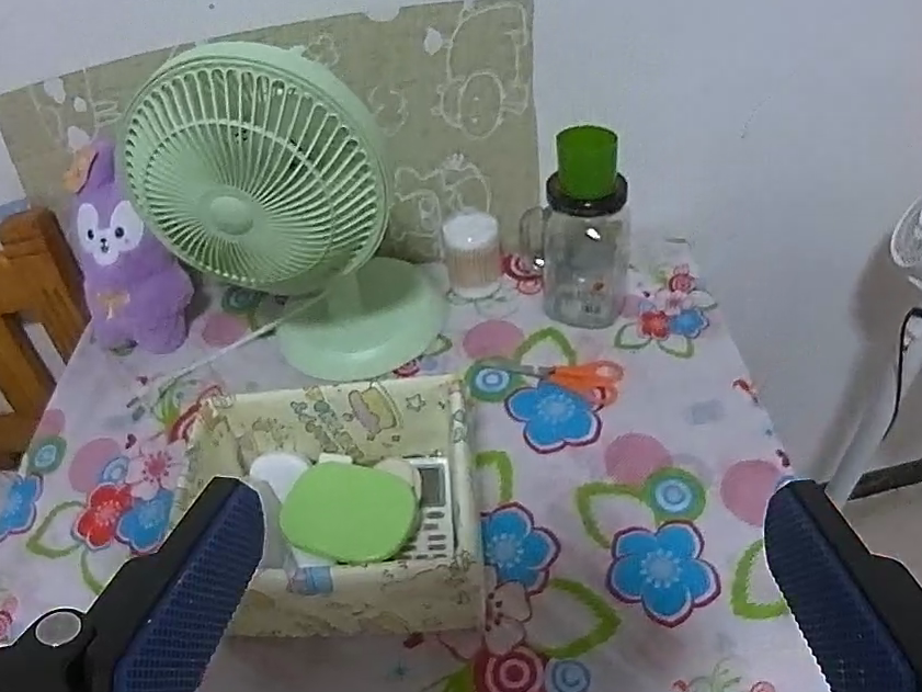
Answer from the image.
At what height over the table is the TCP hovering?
32.5 cm
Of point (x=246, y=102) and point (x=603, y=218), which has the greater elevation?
Point (x=246, y=102)
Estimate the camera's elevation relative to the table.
43.5 cm
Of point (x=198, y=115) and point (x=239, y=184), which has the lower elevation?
Point (x=239, y=184)
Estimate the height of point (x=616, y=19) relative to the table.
25.3 cm
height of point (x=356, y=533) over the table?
6.3 cm
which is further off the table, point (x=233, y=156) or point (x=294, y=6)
Point (x=294, y=6)
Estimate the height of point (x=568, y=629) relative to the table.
0.0 cm
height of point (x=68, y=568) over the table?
0.0 cm
